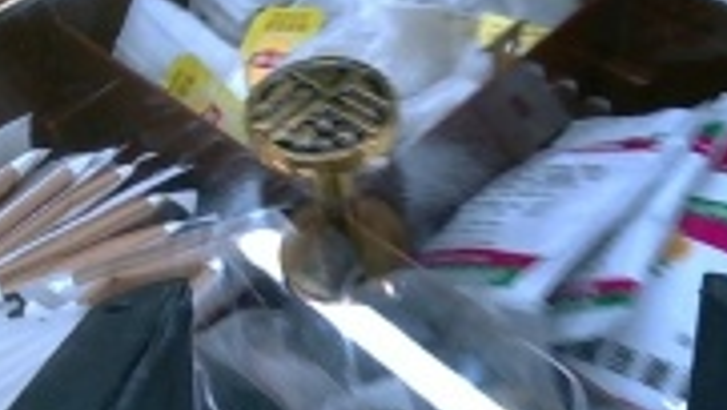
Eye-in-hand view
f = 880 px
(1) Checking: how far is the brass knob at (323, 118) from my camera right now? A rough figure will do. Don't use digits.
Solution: Eighteen centimetres.
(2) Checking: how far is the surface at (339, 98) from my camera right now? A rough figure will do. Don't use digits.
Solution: Nineteen centimetres.
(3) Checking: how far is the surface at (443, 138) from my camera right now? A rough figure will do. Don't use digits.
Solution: Twenty-three centimetres.
